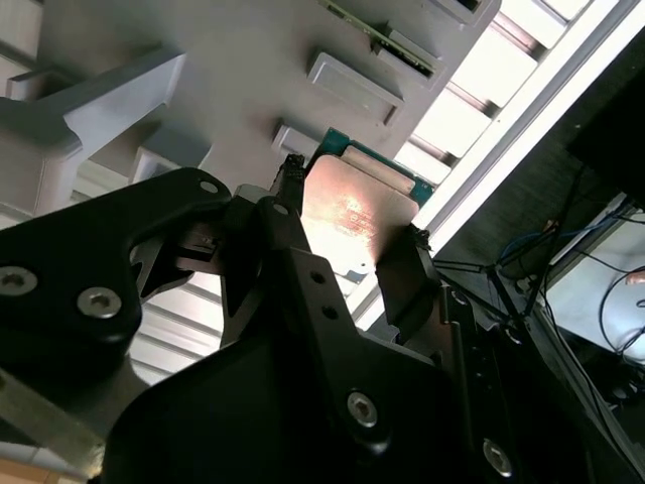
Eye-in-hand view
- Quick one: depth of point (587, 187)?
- 117.2 cm
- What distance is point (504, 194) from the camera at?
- 120.7 cm
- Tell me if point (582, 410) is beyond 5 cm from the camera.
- yep
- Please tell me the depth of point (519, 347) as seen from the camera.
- 10.6 cm
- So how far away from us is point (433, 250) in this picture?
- 31.2 cm
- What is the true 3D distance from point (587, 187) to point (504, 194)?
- 23.5 cm
